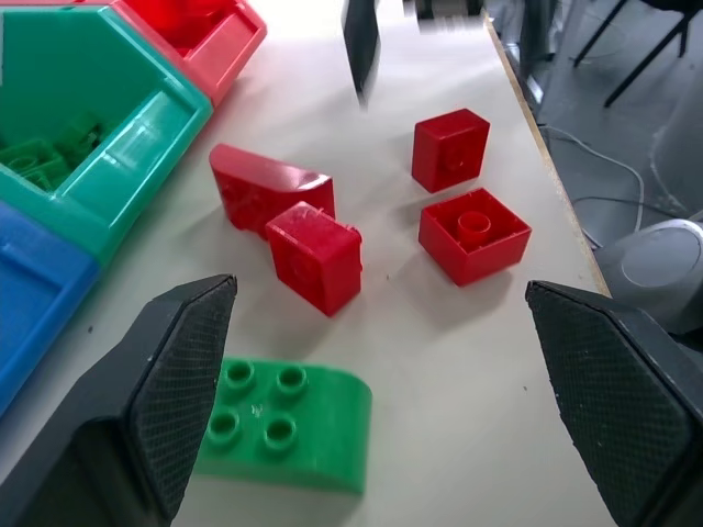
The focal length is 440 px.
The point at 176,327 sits 3 inches from the camera.
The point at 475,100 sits 11 inches from the camera.
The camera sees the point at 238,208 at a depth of 8 inches.
